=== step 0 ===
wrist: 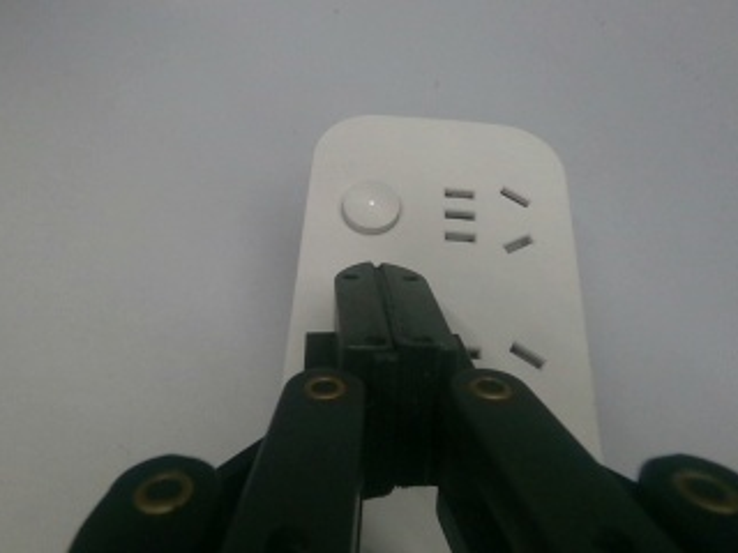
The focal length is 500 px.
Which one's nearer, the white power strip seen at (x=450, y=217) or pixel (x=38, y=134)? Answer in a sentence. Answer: When the white power strip seen at (x=450, y=217) and pixel (x=38, y=134) are compared by distance to the camera, the closer is the white power strip seen at (x=450, y=217).
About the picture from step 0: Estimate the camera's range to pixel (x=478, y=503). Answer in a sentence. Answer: Along the camera's viewing axis, pixel (x=478, y=503) is 6.5 centimetres out.
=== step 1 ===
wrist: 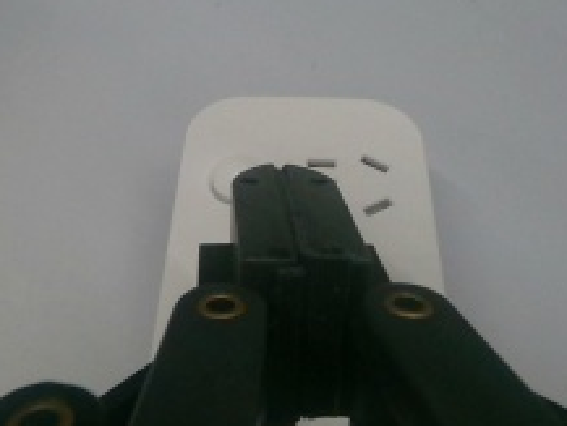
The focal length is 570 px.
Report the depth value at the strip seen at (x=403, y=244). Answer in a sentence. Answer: The picture puts the strip seen at (x=403, y=244) at a depth of 15.3 centimetres.
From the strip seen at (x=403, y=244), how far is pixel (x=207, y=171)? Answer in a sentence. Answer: Pixel (x=207, y=171) lies at a distance from the strip seen at (x=403, y=244) of about 5.8 centimetres.
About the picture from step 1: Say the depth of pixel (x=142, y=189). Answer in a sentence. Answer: Measured from the camera, pixel (x=142, y=189) is 19.6 centimetres away.
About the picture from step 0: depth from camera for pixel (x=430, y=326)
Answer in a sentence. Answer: Pixel (x=430, y=326) sits 8.2 centimetres from the camera.
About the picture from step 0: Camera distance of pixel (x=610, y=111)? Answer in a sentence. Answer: The depth at pixel (x=610, y=111) is 20.1 centimetres.
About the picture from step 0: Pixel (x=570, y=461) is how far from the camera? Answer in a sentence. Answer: The estimated depth of pixel (x=570, y=461) from the camera is 5.9 centimetres.
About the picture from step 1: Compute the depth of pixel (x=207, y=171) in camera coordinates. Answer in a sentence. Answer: The distance from the camera to pixel (x=207, y=171) is 16.6 centimetres.
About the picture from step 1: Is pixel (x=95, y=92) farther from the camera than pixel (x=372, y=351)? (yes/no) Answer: yes
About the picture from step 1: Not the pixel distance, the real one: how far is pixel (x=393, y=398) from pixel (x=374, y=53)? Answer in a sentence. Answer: The vector from pixel (x=393, y=398) to pixel (x=374, y=53) has a length of 19.2 centimetres.
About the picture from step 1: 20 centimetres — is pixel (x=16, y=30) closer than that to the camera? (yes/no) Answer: no
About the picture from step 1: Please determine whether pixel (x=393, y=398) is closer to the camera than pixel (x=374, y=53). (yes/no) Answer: yes
